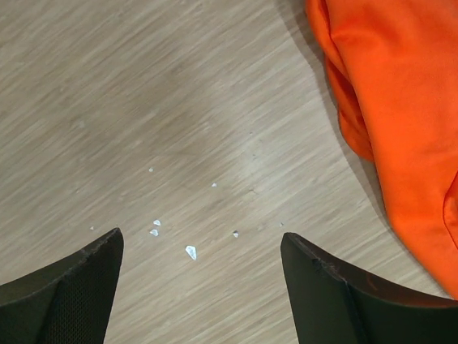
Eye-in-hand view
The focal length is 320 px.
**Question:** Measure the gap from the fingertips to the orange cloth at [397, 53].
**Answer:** 21.5 cm.

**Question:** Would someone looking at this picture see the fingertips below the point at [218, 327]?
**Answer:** No.

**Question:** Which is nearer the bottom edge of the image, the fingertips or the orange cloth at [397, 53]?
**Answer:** The fingertips.

